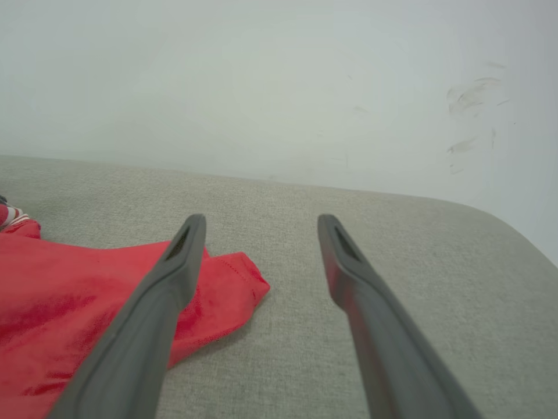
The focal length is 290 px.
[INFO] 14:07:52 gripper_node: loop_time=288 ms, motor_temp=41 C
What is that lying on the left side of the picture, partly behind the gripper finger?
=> It is a piece of bright red fabric.
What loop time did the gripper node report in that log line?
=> The reported loop time was 288 ms.
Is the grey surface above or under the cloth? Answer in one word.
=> Under
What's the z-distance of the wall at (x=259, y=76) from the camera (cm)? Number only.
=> 49.3
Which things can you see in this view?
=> I can see a red cloth, a small red, white and dark item at the left edge, a grey surface, a pale wall and two dark gripper fingers.
